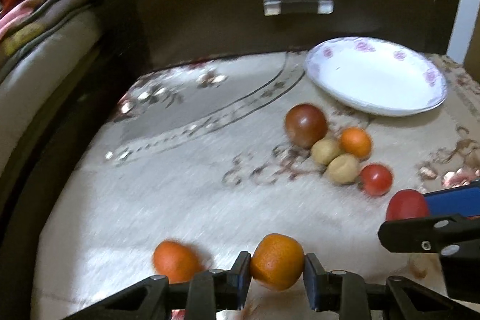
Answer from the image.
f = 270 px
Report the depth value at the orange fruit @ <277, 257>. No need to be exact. 14 cm
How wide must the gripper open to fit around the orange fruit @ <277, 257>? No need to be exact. 3 cm
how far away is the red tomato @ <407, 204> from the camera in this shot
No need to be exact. 14 cm
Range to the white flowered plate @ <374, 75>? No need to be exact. 32 cm
